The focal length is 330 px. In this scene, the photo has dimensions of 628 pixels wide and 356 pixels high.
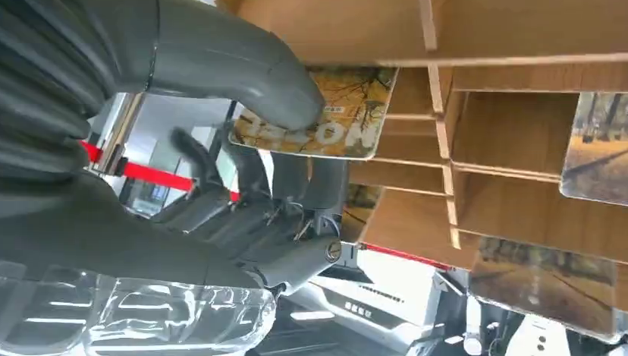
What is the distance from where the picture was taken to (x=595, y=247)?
0.153 m

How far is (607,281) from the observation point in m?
0.144

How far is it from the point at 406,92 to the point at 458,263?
0.117 meters

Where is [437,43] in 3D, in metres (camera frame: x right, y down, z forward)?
(0.042, -0.046, 0.113)

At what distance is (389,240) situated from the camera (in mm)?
229

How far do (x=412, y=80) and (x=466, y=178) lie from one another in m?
0.071

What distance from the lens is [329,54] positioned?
0.137 metres

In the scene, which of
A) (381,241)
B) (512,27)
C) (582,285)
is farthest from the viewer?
(381,241)

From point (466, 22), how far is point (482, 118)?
0.053 meters

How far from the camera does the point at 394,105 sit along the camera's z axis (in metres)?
0.142

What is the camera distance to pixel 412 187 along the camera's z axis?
0.591 feet

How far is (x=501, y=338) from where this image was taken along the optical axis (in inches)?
71.98

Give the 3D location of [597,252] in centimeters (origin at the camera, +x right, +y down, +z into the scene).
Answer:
(13.2, 3.5, 15.2)

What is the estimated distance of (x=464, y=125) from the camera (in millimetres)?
153

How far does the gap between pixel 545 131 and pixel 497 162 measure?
0.87 inches

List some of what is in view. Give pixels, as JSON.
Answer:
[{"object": "card", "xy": [324, 116]}]

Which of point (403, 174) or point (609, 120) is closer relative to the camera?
point (609, 120)
